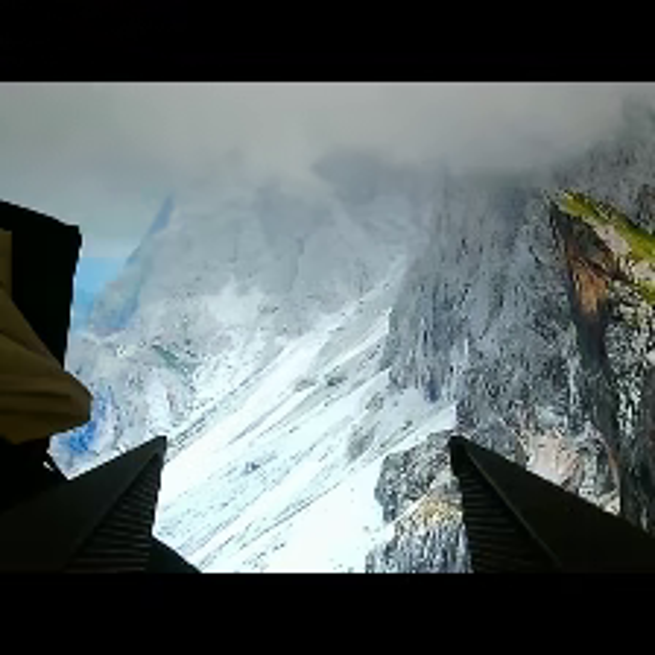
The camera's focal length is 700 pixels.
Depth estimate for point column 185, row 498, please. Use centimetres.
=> Approx. 46.8 cm.
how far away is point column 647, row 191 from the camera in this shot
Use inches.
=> Approx. 22.4 in.
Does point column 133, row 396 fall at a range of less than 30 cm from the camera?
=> No.
